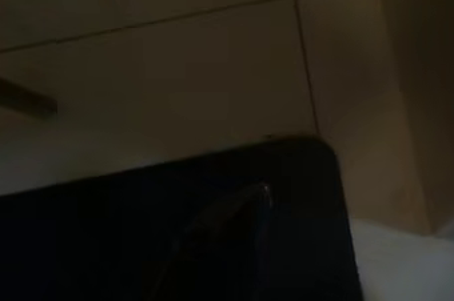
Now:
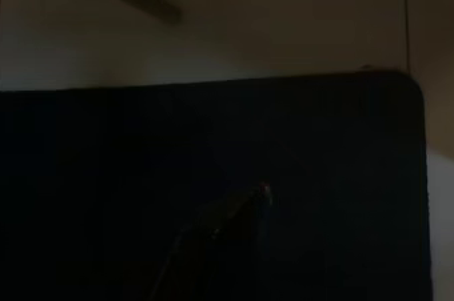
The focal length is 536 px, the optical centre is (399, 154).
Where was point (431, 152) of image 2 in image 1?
[354, 218]
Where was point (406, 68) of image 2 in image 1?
[315, 132]
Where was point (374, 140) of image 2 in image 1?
[289, 216]
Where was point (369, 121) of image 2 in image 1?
[280, 196]
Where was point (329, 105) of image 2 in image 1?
[233, 184]
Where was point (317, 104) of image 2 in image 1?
[220, 185]
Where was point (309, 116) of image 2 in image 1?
[212, 200]
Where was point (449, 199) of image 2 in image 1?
[381, 269]
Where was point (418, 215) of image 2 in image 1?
[349, 293]
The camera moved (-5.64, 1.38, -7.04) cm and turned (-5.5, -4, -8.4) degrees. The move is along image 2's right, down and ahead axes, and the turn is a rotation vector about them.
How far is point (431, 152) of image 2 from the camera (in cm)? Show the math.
Same point in image 1: (354, 218)
Lens distortion: small
With the camera's turn undone = (354, 218) rotated by (5.5, 4, 8.4) degrees = (387, 162)
Shift in x = 387 − 431 = -44 px
Pixels from centre = 387 − 399 = -12 px
Depth = (focal length × move right − pixels from centre × move ahead) ÷ shift = (536 × (-5.64) − (-12) × (-7.04)) ÷ (-44) = (-3023.04 − 84.48) ÷ (-44) = -3107.52 ÷ (-44) = 70.6 cm
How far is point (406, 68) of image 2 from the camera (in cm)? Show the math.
Same point in image 1: (315, 132)
Lens distortion: small
With the camera's turn undone = (315, 132) rotated by (5.5, 4, 8.4) degrees = (360, 71)
Shift in x = 360 − 406 = -46 px
Pixels from centre = 360 − 399 = -39 px
Depth = (focal length × move right − pixels from centre × move ahead) ÷ shift = (536 × (-5.64) − (-39) × (-7.04)) ÷ (-46) = (-3023.04 − 274.56) ÷ (-46) = -3297.6 ÷ (-46) = 71.7 cm
